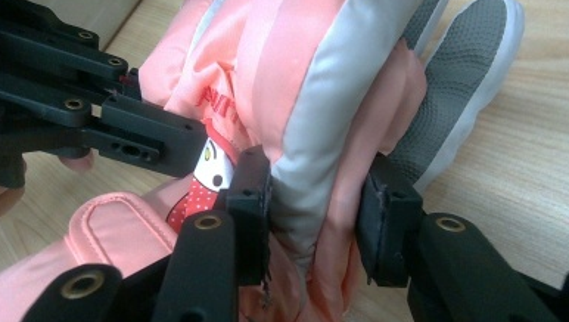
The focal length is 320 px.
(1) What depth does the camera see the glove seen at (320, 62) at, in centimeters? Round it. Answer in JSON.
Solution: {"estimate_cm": 7}
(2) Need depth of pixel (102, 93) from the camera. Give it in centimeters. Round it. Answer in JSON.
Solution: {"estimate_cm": 13}
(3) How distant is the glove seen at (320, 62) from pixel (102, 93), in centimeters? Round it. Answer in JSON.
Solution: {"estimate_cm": 10}
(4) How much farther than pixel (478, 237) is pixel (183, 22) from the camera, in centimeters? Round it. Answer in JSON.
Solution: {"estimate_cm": 3}
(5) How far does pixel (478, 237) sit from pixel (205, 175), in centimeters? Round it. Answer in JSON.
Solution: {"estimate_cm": 7}
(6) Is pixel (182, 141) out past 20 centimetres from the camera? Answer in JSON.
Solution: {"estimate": false}
